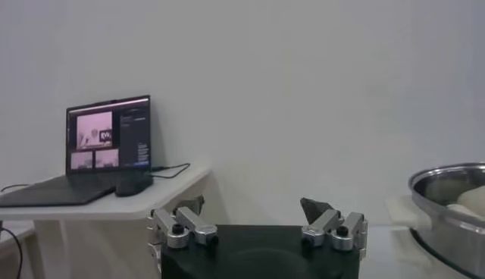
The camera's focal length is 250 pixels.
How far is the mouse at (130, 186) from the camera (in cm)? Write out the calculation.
True span ≈ 9.5 cm
Endpoints: (115, 192), (152, 180)
Span in the image = √((152 - 115)² + (192 - 180)²) = 39 px
Depth = focal length · true span / span in the image = 250 · 9.5 / 39 = 60.9 cm
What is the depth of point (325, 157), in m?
0.72
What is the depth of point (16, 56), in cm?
98.3
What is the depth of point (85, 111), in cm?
88.6
